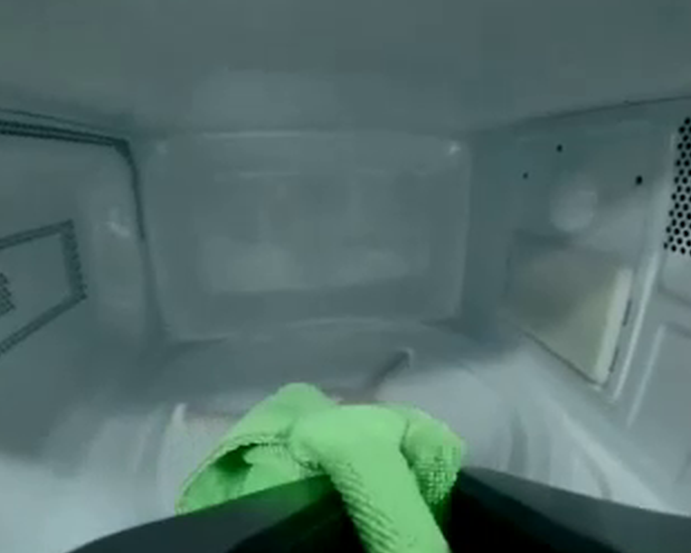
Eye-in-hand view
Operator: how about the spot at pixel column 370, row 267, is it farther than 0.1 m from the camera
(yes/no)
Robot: Yes.
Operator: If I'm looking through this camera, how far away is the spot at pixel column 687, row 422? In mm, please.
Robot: Depth: 88 mm.
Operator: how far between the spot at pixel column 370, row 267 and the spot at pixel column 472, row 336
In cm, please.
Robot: roughly 11.0 cm
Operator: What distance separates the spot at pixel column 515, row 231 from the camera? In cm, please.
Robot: 22.1 cm.
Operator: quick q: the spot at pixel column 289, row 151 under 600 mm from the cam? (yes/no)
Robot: Yes.
